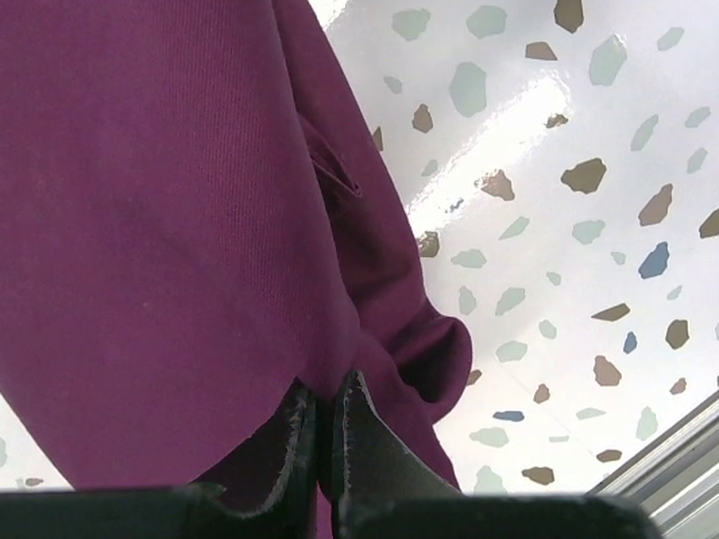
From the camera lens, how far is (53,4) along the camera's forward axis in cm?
16.4

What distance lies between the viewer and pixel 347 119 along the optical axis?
0.654ft

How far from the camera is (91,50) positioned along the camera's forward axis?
164 mm

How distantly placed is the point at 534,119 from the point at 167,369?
17.9 centimetres

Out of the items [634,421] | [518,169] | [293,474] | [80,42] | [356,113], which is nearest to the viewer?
[293,474]

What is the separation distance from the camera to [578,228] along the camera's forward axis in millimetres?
238

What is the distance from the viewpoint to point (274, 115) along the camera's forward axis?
0.148 m

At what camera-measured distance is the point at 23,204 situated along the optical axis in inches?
7.21

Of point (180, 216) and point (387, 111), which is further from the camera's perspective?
point (387, 111)

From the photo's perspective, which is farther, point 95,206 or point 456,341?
point 456,341

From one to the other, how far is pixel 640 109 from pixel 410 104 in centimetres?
9.9

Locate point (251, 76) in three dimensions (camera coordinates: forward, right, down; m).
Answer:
(0.147, -0.030, -0.054)

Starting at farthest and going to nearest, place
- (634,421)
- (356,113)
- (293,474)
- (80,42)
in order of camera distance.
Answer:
(634,421) > (356,113) > (80,42) > (293,474)

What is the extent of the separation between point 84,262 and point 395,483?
0.517ft

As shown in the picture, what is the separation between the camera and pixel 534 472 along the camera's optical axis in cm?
27.8

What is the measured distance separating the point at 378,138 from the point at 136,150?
0.096 m

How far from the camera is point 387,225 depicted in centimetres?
21.0

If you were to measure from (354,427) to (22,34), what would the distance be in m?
0.164

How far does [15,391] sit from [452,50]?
0.718 feet

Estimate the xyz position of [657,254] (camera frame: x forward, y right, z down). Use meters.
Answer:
(0.244, 0.140, -0.007)

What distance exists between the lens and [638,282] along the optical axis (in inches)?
9.76

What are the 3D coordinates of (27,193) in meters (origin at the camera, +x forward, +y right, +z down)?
(0.182, -0.115, -0.026)
